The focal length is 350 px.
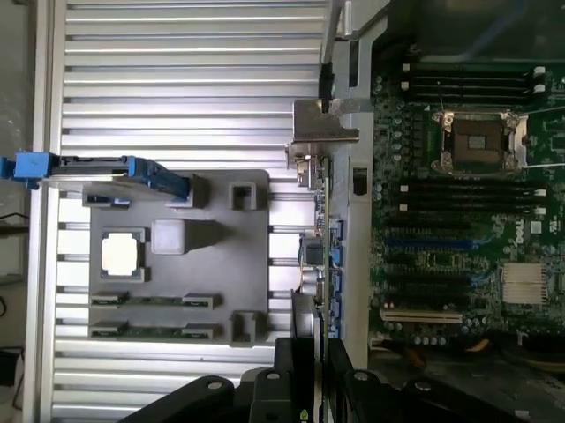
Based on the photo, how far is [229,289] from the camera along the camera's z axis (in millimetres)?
416

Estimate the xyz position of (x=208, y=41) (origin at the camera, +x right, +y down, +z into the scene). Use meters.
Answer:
(-0.091, -0.218, 0.432)

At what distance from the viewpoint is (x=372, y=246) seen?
1.290ft

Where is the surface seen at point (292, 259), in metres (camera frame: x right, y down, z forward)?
(0.013, 0.053, 0.419)

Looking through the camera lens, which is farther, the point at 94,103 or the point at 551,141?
the point at 94,103

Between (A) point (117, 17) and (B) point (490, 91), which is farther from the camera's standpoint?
(A) point (117, 17)

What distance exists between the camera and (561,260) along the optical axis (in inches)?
15.16

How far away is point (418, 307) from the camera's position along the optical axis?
0.39 metres

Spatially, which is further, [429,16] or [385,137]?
[385,137]

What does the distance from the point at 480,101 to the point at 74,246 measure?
0.52 m

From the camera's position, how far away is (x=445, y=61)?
391 mm

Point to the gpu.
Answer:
(326, 231)

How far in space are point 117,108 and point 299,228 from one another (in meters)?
0.27

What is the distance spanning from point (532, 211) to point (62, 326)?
0.58m

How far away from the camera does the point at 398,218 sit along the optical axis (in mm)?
392

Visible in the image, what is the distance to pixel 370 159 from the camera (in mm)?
246

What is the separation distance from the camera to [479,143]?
0.39 m

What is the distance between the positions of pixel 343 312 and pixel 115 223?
30.7 cm
